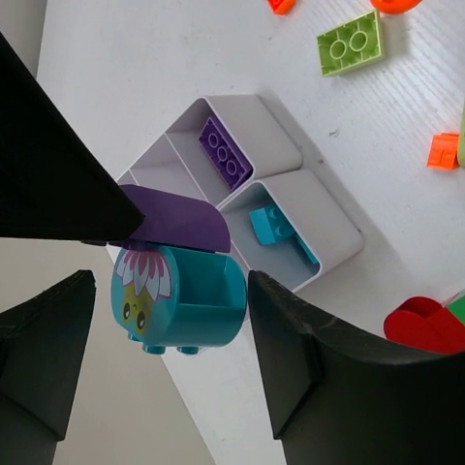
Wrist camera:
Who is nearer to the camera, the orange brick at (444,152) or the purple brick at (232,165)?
the orange brick

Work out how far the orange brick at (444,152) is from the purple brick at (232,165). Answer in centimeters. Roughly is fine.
16 cm

